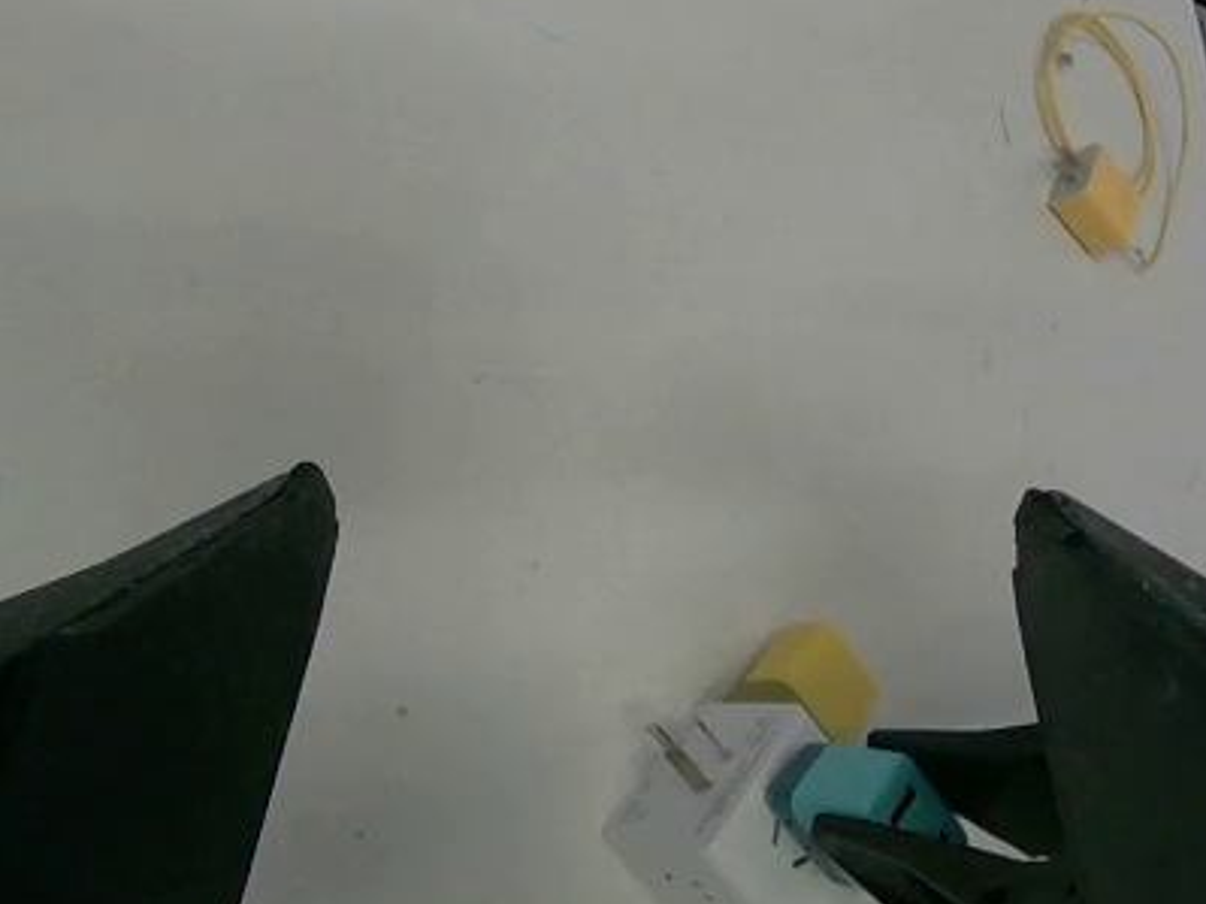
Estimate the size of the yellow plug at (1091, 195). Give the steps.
Physical size ≈ 5.3 cm
Opposite edges: (1065, 166), (1132, 241)
Apparent size = √((1132 - 1065)² + (241 - 166)²) = 101 px
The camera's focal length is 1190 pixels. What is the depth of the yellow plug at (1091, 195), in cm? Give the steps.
Distance from the camera = focal length × physical size / apparent size = 1190 × 5.3 / 101 = 62.4 cm
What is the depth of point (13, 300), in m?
0.32
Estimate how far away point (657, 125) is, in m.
0.47
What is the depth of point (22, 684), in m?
0.08
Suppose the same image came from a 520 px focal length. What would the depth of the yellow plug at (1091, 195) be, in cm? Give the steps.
Distance from the camera = focal length × physical size / apparent size = 520 × 5.3 / 101 = 27.3 cm
